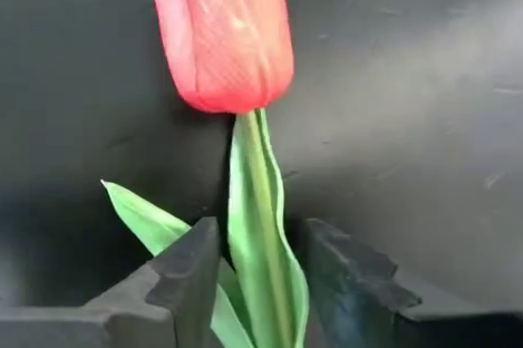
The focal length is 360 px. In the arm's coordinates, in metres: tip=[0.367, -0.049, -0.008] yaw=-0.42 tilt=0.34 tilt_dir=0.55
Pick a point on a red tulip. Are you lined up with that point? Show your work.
Red tulip: pixel (224, 39)
Spot straight below the gripper: (262, 233)
Offset right in the picture ≈ -0.017 m
Offset up in the picture ≈ 0.048 m
Picture right, in the arm's axes = (cos(yaw), sin(yaw)) = (cos(-0.42), sin(-0.42)) = (0.913, -0.408)
Picture up, in the arm's axes = (-sin(yaw), cos(yaw)) = (0.408, 0.913)
Move = offset right × picture right + offset up × picture up = -0.017 × (0.913, -0.408) + 0.048 × (0.408, 0.913) = (0.004, 0.051) m
New position = tip + move = (0.367, -0.049) + (0.004, 0.051) = (0.371, 0.002) m
Length of the move = √(0.004² + 0.051²) = 0.051 m
Lined up (within 0.02 m)? 0.051 ≥ 0.02, so no
